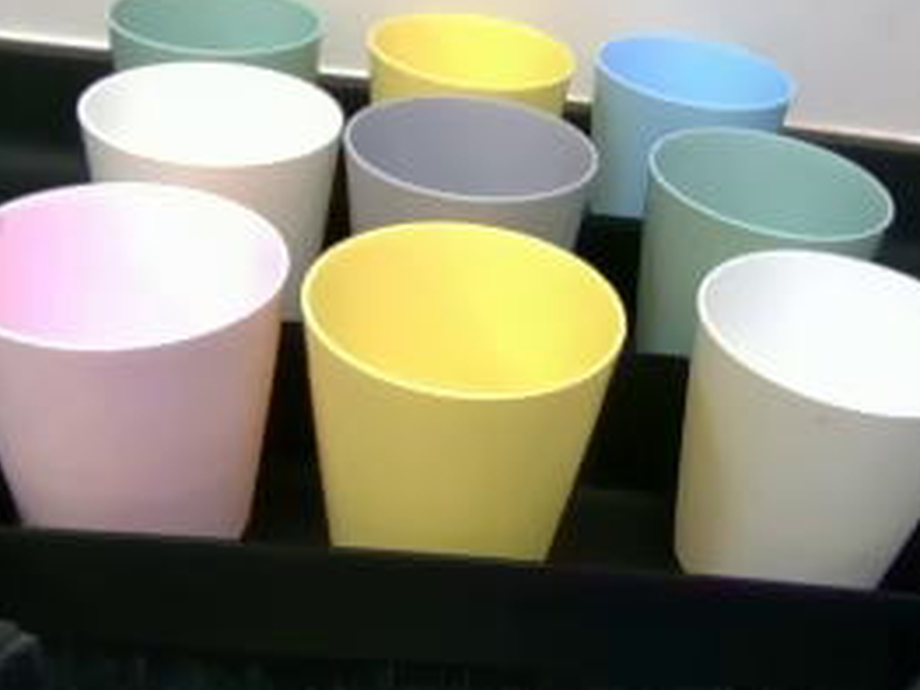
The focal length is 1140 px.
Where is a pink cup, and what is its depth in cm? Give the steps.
Pixel: (113, 278)
Edge pixels: (97, 526), (118, 183)
Apparent size = sqrt((118 - 97)^2 + (526 - 183)^2) = 344 px
True size: about 8.6 cm
Depth = focal length * true size / apparent size = 1140 * 8.6 / 344 = 28.5 cm
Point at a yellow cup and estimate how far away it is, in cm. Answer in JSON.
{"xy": [463, 316], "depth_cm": 30.9}
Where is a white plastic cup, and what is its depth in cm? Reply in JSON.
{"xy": [844, 359], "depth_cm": 31.8}
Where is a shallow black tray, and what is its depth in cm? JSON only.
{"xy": [596, 611], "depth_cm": 27.2}
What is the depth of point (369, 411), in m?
0.246
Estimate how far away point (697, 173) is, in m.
0.398
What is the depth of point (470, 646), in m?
0.280
